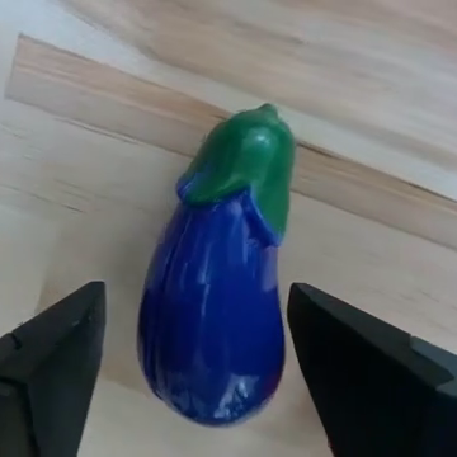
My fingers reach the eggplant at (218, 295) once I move 0 centimeters to the right, 1 centimeter up and 2 centimeters back.
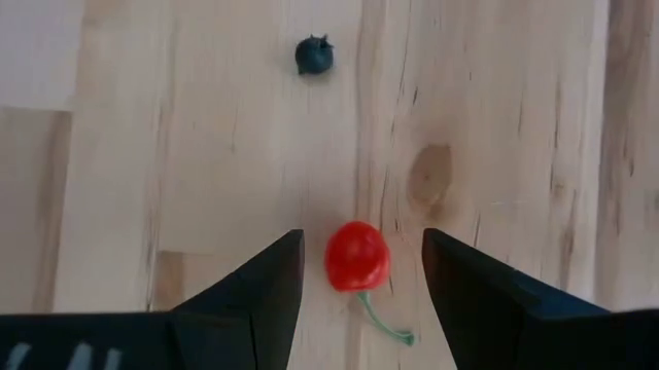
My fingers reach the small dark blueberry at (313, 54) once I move 2 centimeters to the left, 6 centimeters up and 4 centimeters forward.
